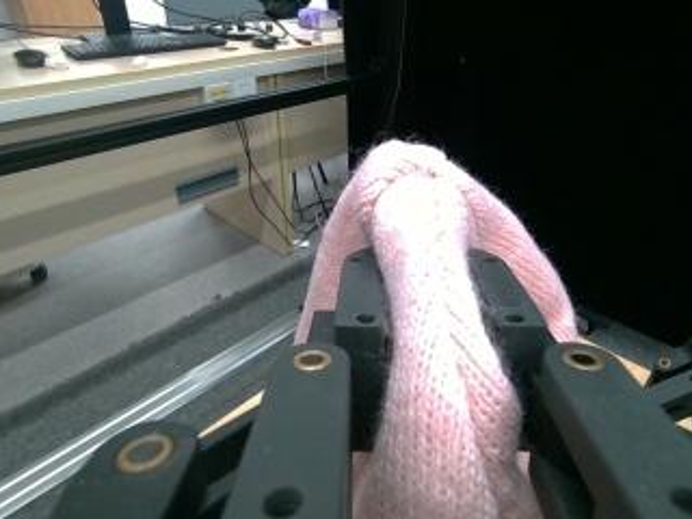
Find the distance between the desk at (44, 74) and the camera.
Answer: approximately 112.3 centimeters
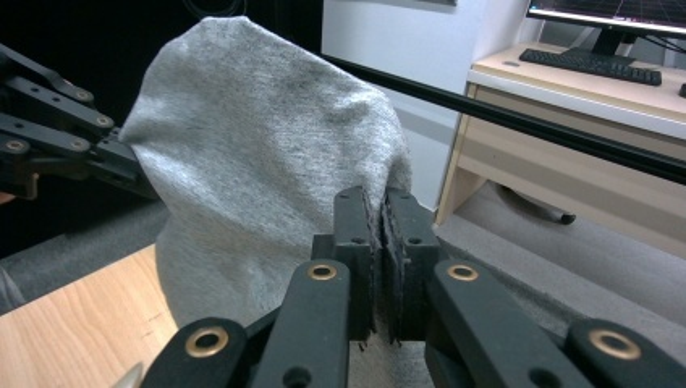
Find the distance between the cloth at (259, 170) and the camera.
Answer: approximately 15.9 centimeters
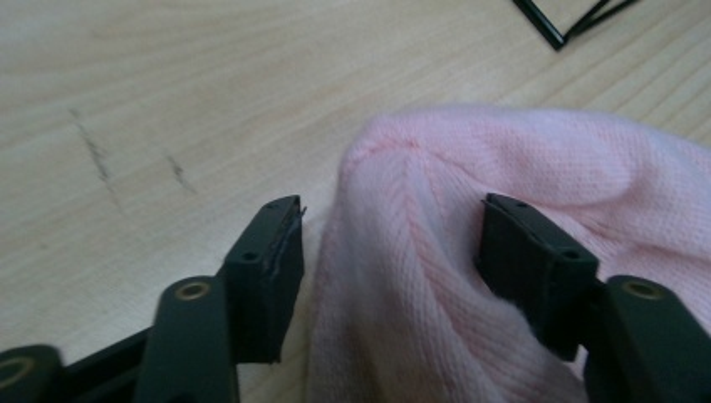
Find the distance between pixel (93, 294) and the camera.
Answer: approximately 11.2 centimeters
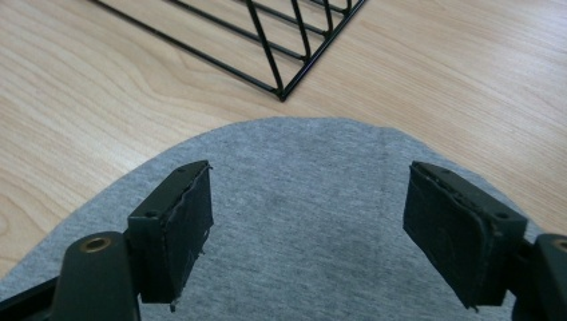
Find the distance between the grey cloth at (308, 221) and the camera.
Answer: approximately 12.9 centimeters
